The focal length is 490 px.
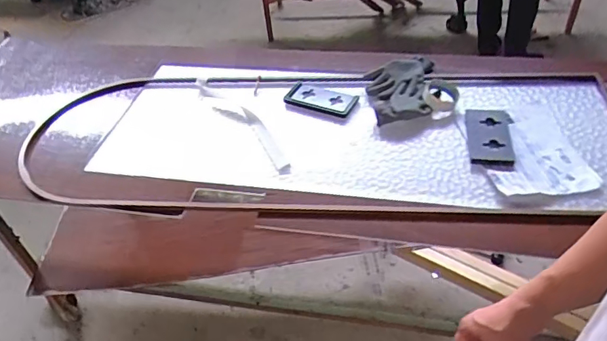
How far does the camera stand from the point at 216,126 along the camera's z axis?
126.0cm

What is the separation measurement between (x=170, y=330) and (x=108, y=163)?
804mm

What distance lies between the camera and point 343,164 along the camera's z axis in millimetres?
1089

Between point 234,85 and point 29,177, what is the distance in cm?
56.4

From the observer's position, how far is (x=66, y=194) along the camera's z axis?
1117mm

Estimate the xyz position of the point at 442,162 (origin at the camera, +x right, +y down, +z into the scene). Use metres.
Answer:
(0.304, -0.017, 1.073)

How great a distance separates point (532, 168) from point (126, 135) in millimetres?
964

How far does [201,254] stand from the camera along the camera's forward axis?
5.234ft

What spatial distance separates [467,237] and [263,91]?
0.666 metres

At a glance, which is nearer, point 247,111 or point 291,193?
point 291,193

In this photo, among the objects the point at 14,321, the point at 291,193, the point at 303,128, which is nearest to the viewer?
the point at 291,193

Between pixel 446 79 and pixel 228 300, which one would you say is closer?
pixel 446 79

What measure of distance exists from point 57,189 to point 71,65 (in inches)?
22.54

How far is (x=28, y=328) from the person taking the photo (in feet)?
5.963

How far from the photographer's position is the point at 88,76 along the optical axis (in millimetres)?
1485

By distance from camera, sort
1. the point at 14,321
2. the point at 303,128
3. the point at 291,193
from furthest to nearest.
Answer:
the point at 14,321, the point at 303,128, the point at 291,193

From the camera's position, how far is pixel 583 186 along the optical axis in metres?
0.977

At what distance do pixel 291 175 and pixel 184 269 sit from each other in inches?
27.79

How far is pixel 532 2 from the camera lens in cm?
253.5

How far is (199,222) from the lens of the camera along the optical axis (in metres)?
1.528

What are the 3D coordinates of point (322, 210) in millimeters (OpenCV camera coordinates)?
(39, 82, 997)

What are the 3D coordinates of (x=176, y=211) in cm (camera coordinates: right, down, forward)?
(-27.4, 8.8, 105.3)

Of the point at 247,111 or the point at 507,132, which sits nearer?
the point at 507,132
